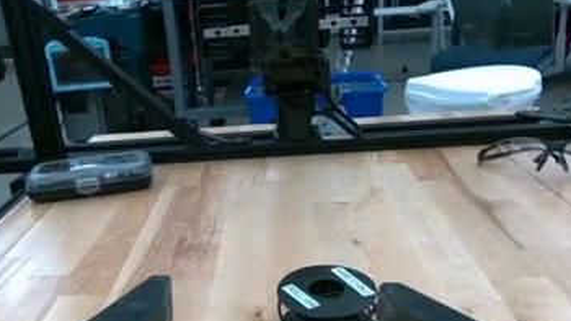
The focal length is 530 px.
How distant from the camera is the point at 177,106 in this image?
8.607 feet

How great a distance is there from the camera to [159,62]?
2715mm

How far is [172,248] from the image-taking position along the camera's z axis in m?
0.498

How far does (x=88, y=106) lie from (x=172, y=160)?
6.631 ft

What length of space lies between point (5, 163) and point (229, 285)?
0.493 m

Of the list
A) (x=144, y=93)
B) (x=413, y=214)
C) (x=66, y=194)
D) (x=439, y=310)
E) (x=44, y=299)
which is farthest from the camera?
(x=144, y=93)

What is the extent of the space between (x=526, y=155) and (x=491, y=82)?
1255 millimetres

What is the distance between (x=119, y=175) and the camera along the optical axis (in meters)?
0.643

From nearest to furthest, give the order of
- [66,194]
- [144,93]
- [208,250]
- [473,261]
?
[473,261] → [208,250] → [66,194] → [144,93]

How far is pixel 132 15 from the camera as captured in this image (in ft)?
7.780

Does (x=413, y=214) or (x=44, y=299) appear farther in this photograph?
(x=413, y=214)

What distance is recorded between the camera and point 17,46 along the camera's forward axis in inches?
27.06

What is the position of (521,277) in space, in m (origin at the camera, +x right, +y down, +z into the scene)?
(0.183, 0.093, 0.428)

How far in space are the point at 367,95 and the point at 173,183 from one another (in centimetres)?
154.1

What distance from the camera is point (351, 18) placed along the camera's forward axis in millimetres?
624

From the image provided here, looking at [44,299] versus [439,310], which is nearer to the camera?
[439,310]

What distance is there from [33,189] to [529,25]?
2.808 m

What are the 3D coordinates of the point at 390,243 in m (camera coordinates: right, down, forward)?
(0.094, 0.077, 0.490)

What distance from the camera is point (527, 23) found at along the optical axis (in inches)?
112.92

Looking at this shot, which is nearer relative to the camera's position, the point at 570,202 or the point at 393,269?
the point at 393,269

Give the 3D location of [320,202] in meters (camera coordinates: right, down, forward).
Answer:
(0.037, 0.048, 0.586)

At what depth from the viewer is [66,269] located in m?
0.463

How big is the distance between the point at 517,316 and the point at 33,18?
65.4cm
